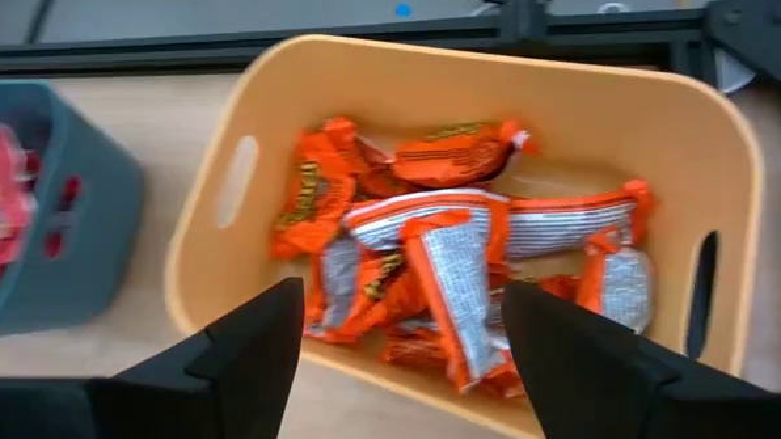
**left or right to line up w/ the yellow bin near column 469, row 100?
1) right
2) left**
1

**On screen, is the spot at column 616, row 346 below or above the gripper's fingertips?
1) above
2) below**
2

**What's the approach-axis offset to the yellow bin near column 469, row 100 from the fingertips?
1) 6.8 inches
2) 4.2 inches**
2

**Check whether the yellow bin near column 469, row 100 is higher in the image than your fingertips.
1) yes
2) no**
1

